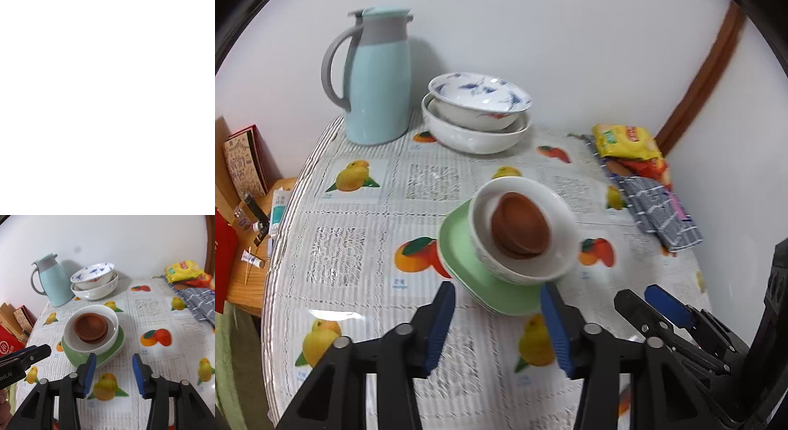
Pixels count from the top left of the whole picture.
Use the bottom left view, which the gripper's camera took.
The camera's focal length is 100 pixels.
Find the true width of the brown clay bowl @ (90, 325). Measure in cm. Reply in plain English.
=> Measured across, the brown clay bowl @ (90, 325) comes to 7.5 centimeters.
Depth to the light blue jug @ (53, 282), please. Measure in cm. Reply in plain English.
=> Along the camera's viewing axis, the light blue jug @ (53, 282) is 33.8 centimeters out.
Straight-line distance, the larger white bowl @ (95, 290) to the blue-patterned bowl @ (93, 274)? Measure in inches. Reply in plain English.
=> A straight line from the larger white bowl @ (95, 290) to the blue-patterned bowl @ (93, 274) would be 6.7 inches long.
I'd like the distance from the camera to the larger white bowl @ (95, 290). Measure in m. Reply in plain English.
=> The camera sees the larger white bowl @ (95, 290) at a depth of 0.321 meters.
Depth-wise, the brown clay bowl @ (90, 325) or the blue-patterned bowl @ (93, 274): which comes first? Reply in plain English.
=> Checking the brown clay bowl @ (90, 325) against the blue-patterned bowl @ (93, 274), the one with less depth is the brown clay bowl.
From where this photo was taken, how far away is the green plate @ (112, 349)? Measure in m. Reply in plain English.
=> In this image, the depth of the green plate @ (112, 349) is roughly 0.210 meters.
